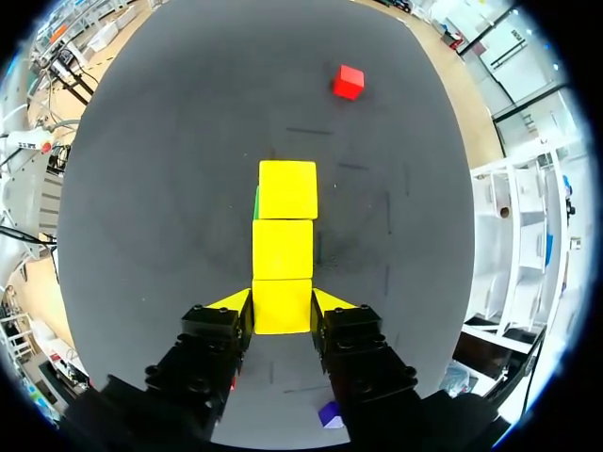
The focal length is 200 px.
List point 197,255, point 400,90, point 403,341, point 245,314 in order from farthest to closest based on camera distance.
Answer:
point 400,90, point 403,341, point 197,255, point 245,314

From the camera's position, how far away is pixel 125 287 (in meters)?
0.159

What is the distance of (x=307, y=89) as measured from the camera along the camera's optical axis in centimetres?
20.2

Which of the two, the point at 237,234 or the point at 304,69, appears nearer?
the point at 237,234

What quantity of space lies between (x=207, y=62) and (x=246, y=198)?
20.4cm

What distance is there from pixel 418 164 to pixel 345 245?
15.2cm

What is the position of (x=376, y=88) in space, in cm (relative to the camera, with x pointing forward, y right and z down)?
(21.7, 12.4, -18.4)

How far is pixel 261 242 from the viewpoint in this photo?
0.093 meters

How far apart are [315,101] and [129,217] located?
0.814 ft

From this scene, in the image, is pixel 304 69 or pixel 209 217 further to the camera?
pixel 304 69

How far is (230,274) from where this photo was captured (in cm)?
17.7

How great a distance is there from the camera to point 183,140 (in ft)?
0.591

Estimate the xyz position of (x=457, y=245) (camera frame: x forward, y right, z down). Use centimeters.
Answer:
(21.5, 25.0, 3.8)

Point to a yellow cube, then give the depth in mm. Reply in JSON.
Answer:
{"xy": [281, 299], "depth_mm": 92}

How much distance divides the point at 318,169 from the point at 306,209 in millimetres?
112

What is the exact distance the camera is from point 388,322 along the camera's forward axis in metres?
0.193

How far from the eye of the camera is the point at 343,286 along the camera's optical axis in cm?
19.0

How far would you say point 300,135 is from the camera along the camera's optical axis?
0.643 ft

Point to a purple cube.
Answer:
(329, 414)
